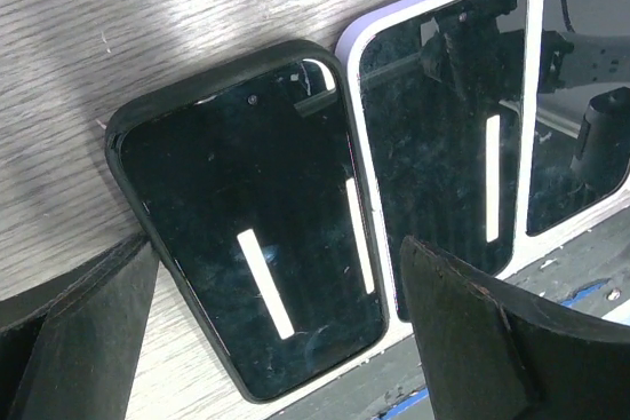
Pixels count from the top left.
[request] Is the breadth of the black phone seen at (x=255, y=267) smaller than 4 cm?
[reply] no
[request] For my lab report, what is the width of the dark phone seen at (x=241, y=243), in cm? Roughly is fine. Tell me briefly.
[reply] About 7 cm across.
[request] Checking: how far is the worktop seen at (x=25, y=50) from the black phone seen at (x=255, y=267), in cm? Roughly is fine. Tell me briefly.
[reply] It comes to 10 cm.
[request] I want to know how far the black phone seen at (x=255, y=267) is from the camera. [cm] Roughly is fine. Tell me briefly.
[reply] Maybe 16 cm.
